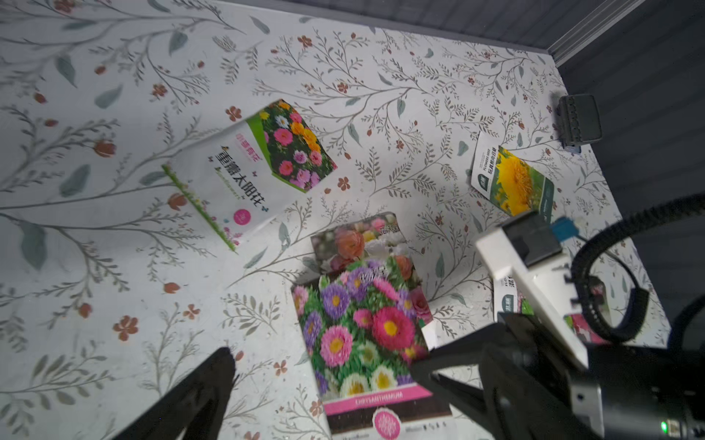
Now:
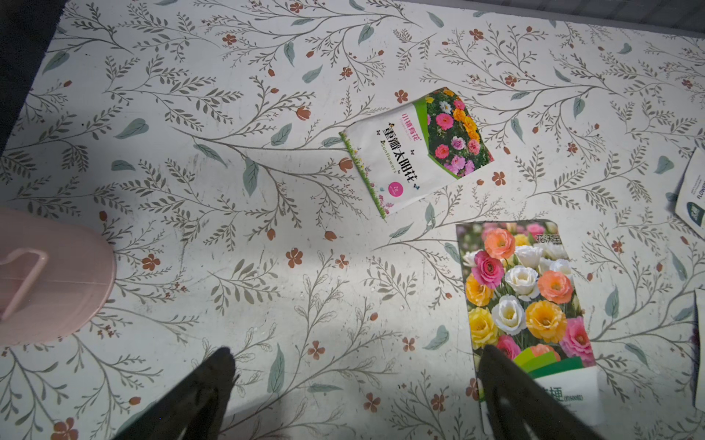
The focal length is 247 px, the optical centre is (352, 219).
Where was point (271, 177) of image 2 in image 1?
[69, 239]
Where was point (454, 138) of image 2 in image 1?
[295, 152]
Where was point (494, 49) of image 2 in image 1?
[324, 56]
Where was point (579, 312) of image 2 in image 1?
[418, 282]
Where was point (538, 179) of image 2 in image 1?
[376, 178]
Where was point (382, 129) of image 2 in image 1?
[215, 154]
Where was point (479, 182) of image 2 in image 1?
[327, 190]
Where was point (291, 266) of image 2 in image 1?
[124, 339]
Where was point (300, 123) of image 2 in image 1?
[103, 161]
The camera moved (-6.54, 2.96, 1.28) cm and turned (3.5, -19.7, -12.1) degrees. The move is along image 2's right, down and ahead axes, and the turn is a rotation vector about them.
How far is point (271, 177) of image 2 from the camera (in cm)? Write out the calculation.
Same point in image 1: (69, 239)
Lens distortion: small
Without the rotation = (69, 239) rotated by (-3.5, 19.7, 12.1) degrees = (214, 210)
Parallax in x = 214 - 271 = -57 px
Pixels from centre = 214 - 352 = -138 px
Depth = (focal length * move right - pixels from centre * move ahead) / parallax = (247 * (-6.54) - (-138) * 1.28) / (-57) = (-1615.38 - (-176.64)) / (-57) = -1438.74 / (-57) = 25.2 cm
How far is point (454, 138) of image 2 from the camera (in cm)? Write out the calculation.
Same point in image 1: (295, 152)
Lens distortion: small
Without the rotation = (295, 152) rotated by (-3.5, 19.7, 12.1) degrees = (394, 167)
Parallax in x = 394 - 454 = -60 px
Pixels from centre = 394 - 352 = 42 px
Depth = (focal length * move right - pixels from centre * move ahead) / parallax = (247 * (-6.54) - 42 * 1.28) / (-60) = (-1615.38 - 53.76) / (-60) = -1669.14 / (-60) = 27.8 cm
